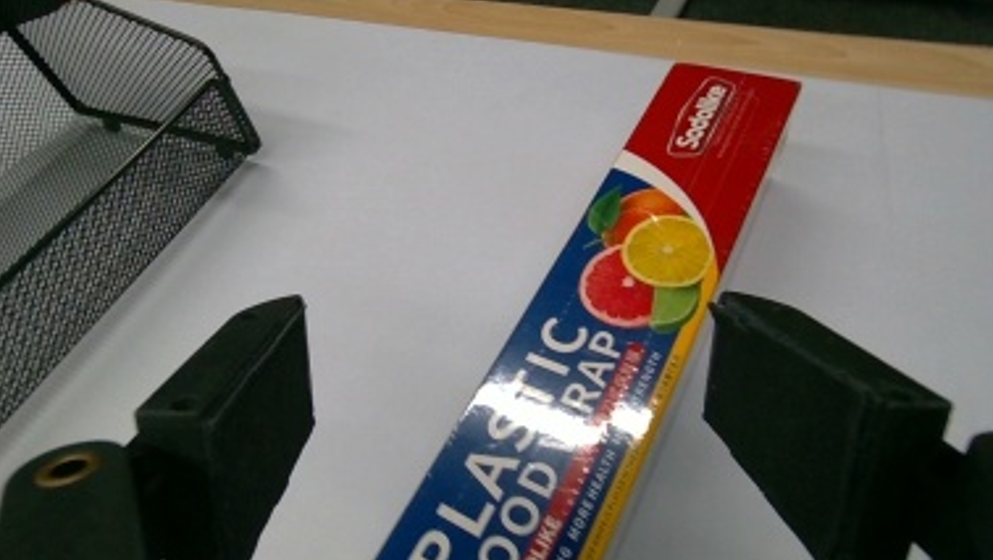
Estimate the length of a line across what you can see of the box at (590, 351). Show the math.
Real size ≈ 5.1 cm
Edges: (526, 313), (670, 399)
Size in pixels = √((670 − 526)² + (399 − 313)²) = 168 px
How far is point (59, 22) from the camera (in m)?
0.322
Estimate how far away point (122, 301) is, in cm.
29.1
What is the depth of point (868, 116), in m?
0.285
